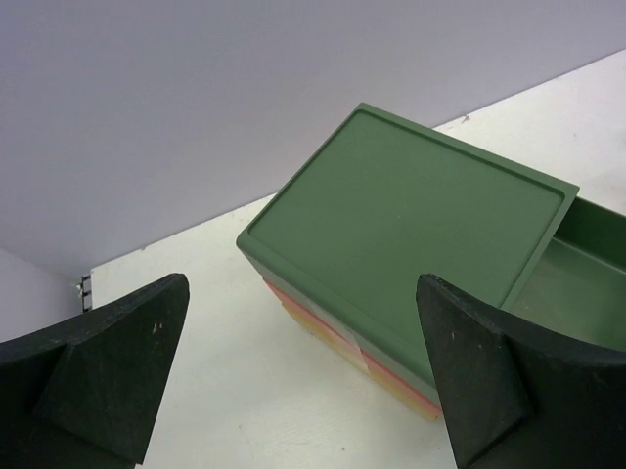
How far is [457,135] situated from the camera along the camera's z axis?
0.603 metres

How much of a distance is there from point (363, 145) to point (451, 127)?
336mm

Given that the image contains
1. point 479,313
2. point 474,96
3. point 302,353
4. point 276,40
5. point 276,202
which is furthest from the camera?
point 474,96

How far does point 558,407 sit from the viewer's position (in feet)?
0.199

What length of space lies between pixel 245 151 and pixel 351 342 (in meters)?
0.316

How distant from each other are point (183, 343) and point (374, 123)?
0.372 metres

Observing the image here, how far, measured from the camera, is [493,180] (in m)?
0.301

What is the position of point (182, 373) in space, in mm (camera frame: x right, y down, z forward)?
(-172, 173, 489)

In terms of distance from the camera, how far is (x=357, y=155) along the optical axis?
1.111 feet

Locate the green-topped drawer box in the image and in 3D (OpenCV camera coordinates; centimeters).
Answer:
(401, 224), at (6.6, -1.2, 29.7)

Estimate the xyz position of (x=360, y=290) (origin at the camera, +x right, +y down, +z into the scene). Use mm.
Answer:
(32, 37, 275)

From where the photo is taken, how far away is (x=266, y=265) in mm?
298

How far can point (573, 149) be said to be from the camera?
552 mm

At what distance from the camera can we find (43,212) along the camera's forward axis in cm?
48.5

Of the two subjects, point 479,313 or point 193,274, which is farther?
point 193,274

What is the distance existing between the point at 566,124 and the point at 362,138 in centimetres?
41.9

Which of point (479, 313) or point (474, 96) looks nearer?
point (479, 313)

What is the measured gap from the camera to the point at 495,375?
8.3cm
